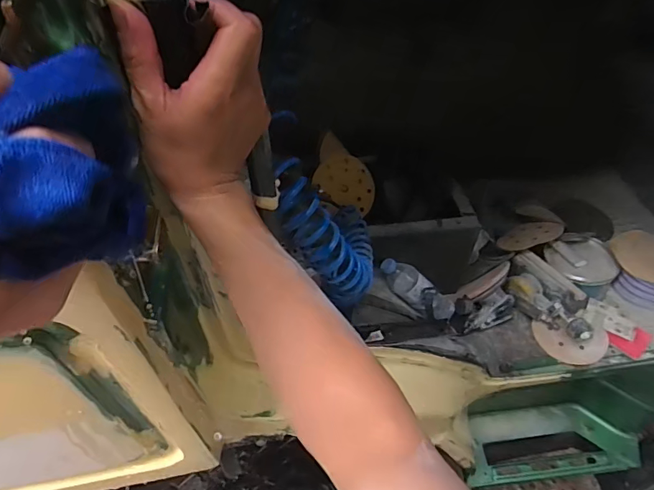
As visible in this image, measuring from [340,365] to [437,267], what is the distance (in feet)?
2.12

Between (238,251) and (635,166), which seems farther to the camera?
(635,166)

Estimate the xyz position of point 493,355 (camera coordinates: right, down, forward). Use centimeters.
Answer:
(33.6, 22.3, 90.8)

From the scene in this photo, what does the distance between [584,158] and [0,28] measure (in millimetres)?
1108

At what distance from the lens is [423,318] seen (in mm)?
890

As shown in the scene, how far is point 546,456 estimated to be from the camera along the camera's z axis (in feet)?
4.02

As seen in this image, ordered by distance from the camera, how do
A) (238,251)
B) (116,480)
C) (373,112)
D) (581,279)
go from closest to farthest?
(238,251) < (116,480) < (581,279) < (373,112)

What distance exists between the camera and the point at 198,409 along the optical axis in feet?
1.68

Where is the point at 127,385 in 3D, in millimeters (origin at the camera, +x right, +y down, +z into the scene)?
(-185, 131, 417)

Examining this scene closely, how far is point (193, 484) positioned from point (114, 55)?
112.1cm

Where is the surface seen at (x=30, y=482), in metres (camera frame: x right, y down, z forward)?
(-0.344, 0.276, 0.519)

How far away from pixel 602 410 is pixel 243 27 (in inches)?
51.73

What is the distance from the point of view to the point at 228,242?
32.7 cm

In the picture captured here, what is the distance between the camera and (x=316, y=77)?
1143 mm

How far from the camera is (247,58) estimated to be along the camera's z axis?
10.85 inches

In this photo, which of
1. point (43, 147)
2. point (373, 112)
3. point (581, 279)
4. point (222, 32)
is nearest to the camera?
point (43, 147)

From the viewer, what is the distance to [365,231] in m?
0.81

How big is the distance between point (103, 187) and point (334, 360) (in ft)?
0.66

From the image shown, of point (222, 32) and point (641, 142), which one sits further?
point (641, 142)

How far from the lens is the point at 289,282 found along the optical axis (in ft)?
1.08

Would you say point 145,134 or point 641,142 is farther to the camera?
point 641,142

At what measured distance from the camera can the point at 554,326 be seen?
0.92 m

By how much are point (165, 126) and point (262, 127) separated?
0.251ft
